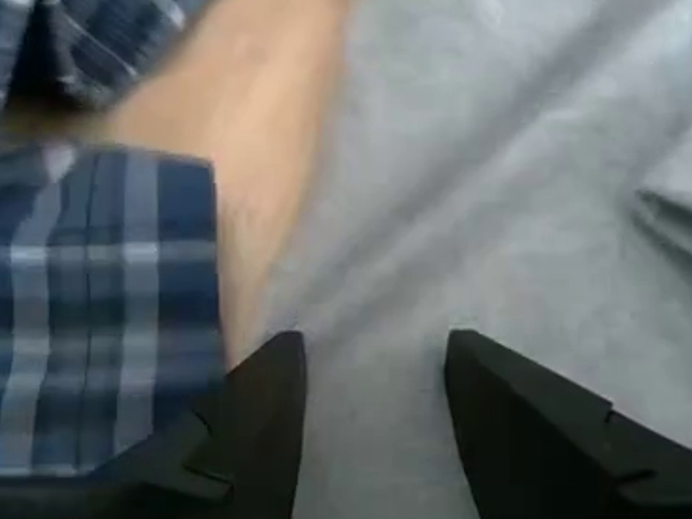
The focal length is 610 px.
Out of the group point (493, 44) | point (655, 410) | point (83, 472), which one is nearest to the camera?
point (83, 472)

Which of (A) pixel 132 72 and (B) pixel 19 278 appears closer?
(B) pixel 19 278

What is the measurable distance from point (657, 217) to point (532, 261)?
0.027 metres

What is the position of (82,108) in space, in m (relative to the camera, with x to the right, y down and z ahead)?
(-0.060, -0.034, 0.133)

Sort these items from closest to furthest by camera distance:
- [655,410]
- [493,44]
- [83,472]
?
[83,472], [655,410], [493,44]

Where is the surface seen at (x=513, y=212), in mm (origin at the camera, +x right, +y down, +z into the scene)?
(34, -10, 127)

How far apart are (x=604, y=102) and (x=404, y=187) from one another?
0.048 meters

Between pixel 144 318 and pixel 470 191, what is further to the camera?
pixel 470 191

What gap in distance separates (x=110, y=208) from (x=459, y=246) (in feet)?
0.223

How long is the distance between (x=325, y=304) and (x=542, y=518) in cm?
5.9

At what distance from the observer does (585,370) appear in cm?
11.8

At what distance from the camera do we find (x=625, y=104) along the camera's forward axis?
136 mm

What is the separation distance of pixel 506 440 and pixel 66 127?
112 millimetres

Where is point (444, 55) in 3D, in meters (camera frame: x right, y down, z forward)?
(0.022, -0.046, 0.141)

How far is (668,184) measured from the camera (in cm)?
12.7

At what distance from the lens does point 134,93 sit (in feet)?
0.446

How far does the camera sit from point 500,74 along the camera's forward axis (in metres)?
0.137

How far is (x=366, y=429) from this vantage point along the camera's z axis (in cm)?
11.1

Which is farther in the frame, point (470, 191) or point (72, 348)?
point (470, 191)

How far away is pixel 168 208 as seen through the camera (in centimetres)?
11.1

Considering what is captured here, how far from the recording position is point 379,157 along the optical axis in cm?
13.0

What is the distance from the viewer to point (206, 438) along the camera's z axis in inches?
2.58

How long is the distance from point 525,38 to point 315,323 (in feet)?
0.267
